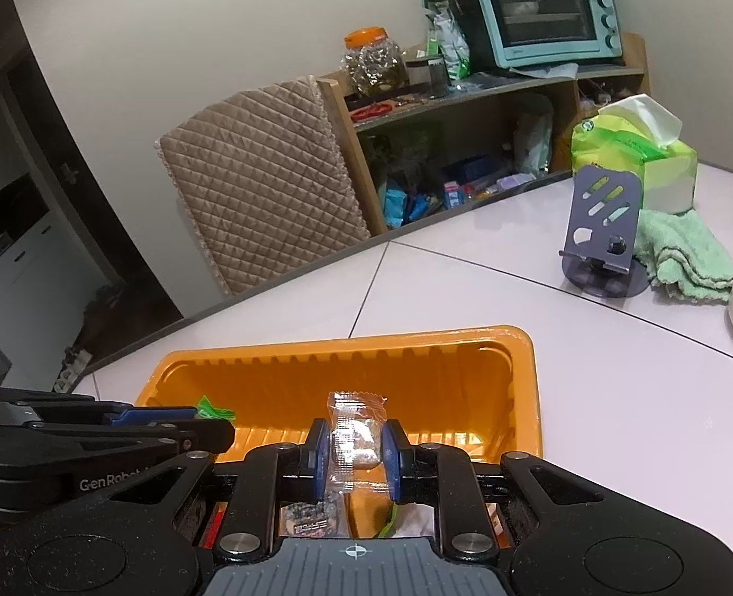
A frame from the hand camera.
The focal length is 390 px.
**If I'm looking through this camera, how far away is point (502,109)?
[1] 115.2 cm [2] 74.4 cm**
1

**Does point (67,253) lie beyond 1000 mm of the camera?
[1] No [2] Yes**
2

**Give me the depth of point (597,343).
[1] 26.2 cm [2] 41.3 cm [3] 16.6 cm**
1

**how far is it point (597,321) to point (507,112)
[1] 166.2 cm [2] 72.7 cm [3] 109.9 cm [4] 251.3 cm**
3

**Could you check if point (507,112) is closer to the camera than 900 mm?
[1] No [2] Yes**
1

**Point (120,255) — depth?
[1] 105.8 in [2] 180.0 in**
1

